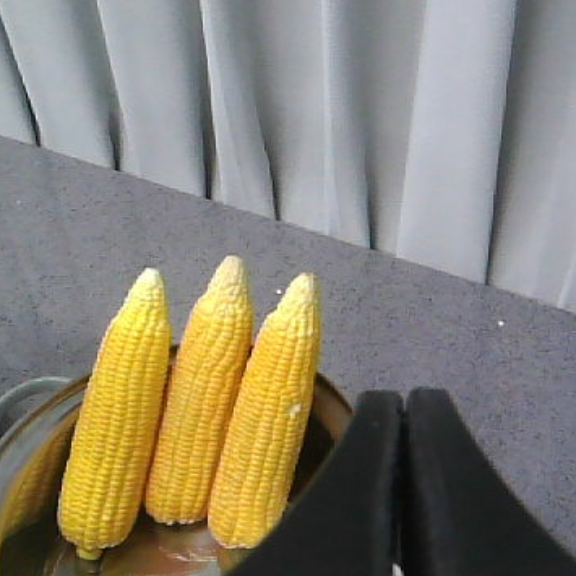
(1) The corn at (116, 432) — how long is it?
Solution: 18.2 centimeters
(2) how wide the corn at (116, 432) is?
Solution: 4.7 centimeters
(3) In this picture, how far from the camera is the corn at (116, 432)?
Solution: 49.0 centimeters
